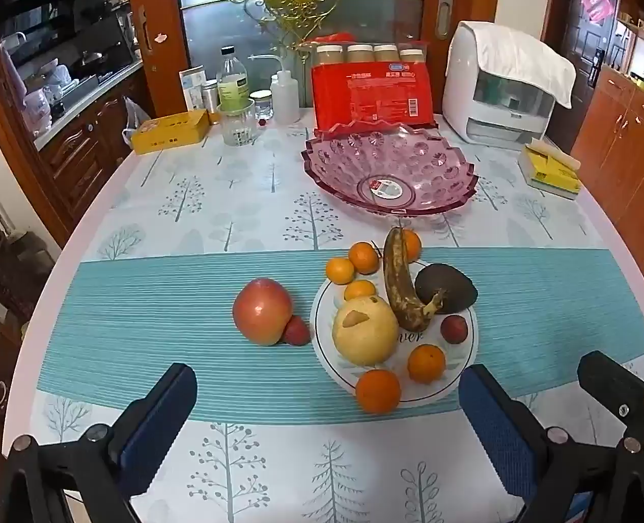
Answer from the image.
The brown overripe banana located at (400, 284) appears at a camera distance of 35.0 centimeters.
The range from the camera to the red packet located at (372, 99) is 59.3 centimeters.
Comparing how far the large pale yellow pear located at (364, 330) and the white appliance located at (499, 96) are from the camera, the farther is the white appliance.
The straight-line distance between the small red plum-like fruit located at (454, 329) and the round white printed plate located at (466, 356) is 3.9 centimeters.
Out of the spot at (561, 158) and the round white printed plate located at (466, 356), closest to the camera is the round white printed plate located at (466, 356).
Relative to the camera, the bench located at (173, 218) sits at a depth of 47.8 centimeters.
